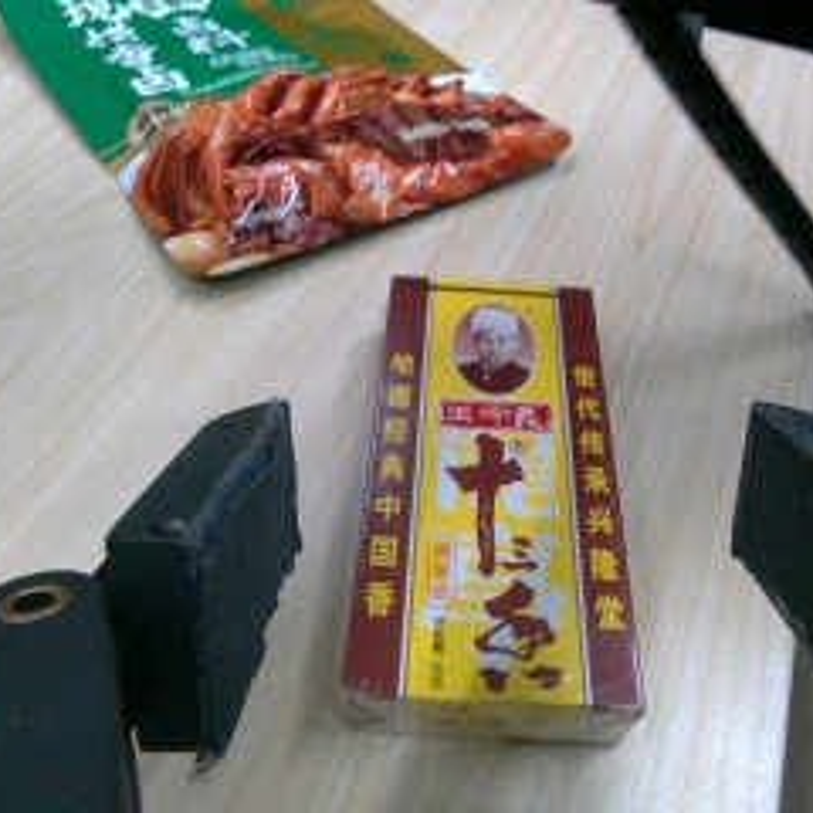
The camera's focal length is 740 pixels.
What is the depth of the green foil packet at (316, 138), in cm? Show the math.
True size ≈ 18.6 cm
Endpoints: (86, 138), (567, 138)
Apparent size = 567 - 86 = 481 px
Distance = focal length × true size / apparent size = 740 × 18.6 / 481 = 28.6 cm
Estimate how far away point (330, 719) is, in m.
0.159
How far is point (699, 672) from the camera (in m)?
0.171
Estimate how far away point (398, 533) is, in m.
0.160
